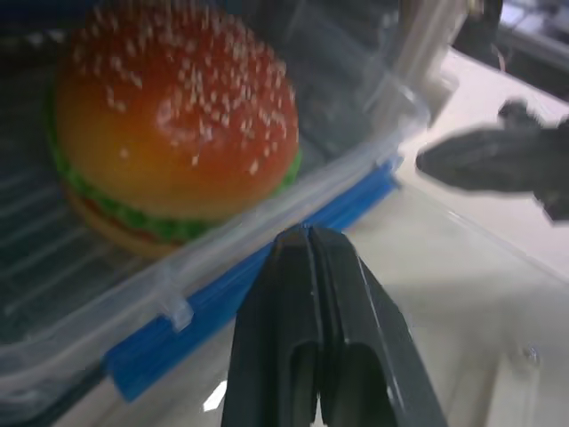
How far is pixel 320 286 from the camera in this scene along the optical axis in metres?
0.067

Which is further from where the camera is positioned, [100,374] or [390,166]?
[390,166]

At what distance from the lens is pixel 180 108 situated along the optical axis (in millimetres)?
123

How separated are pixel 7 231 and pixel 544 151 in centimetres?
22.7

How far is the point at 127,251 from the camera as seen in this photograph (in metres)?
0.150

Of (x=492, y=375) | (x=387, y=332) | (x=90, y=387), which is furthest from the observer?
(x=492, y=375)

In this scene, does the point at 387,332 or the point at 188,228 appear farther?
the point at 188,228

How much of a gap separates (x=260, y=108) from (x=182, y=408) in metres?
0.124

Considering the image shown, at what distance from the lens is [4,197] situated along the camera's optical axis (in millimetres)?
153

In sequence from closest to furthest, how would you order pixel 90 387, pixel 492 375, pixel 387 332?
1. pixel 387 332
2. pixel 90 387
3. pixel 492 375

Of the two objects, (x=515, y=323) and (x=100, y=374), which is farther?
(x=515, y=323)

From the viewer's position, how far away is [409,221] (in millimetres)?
248

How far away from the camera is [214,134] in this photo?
5.03 inches

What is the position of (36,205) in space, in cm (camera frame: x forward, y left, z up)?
(15.4, 11.0, 0.4)

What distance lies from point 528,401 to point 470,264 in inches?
3.35

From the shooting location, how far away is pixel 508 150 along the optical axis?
14.9cm

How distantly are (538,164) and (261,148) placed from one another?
11.5cm

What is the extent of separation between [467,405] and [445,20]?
0.202m

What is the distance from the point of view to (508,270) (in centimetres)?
23.5

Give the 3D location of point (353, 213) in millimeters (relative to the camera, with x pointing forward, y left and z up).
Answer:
(201, -39, 1)

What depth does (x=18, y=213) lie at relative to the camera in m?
0.150

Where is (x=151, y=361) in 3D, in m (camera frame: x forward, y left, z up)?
(0.117, 0.045, -0.049)

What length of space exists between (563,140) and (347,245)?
131 millimetres
